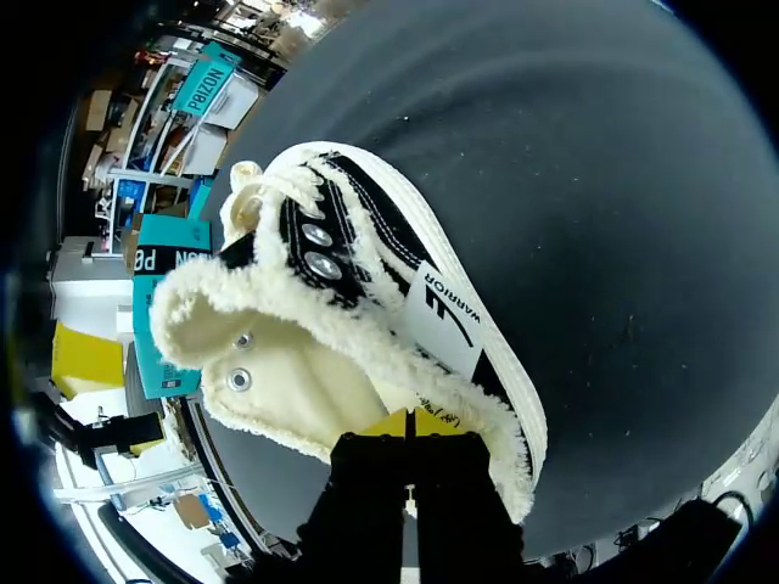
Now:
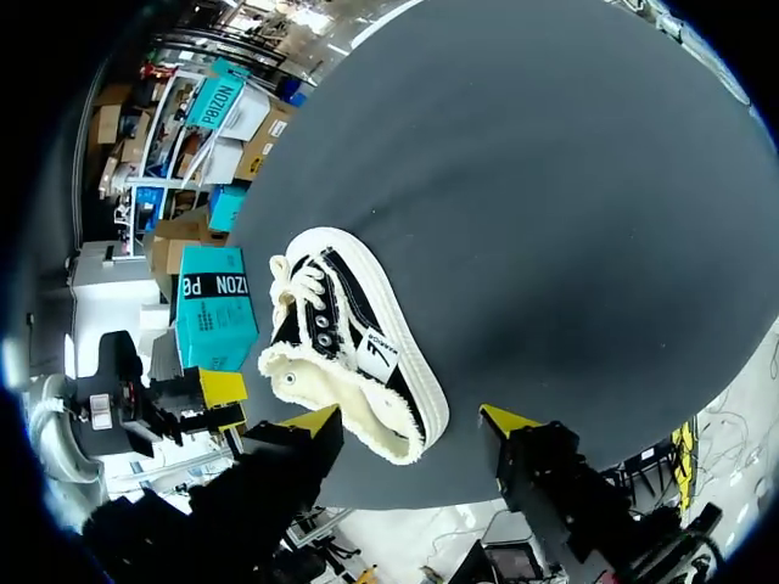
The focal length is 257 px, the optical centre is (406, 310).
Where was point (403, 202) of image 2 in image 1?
[453, 106]
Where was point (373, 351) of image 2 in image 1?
[438, 308]
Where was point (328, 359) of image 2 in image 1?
[336, 307]
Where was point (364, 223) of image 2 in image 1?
[388, 136]
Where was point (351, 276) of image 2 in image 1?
[373, 186]
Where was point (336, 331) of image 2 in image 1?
[351, 258]
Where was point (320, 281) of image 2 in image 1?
[317, 186]
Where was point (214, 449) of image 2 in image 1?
[185, 464]
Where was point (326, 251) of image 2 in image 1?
[329, 154]
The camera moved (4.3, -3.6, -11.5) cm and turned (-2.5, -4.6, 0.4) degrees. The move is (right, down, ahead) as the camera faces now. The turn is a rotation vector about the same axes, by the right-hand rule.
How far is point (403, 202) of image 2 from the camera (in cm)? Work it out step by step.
Same point in image 1: (453, 106)
Lens distortion: too large to triangulate
Depth ≈ 23.5 cm
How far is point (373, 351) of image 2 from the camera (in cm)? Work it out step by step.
Same point in image 1: (438, 308)
Lens distortion: small
With the camera's turn undone = (438, 308) rotated by (2.5, 4.6, -0.4) degrees = (459, 296)
Disparity in x = 459 - 373 = 86 px
Pixels from centre = 459 - 406 = 53 px
Depth = (focal length · move right - pixels from centre · move ahead) / disparity = (257 · 4.3 - 53 · (-11.5)) / 86 = (1105.1 - (-609.5)) / 86 = 1714.6 / 86 = 19.9 cm
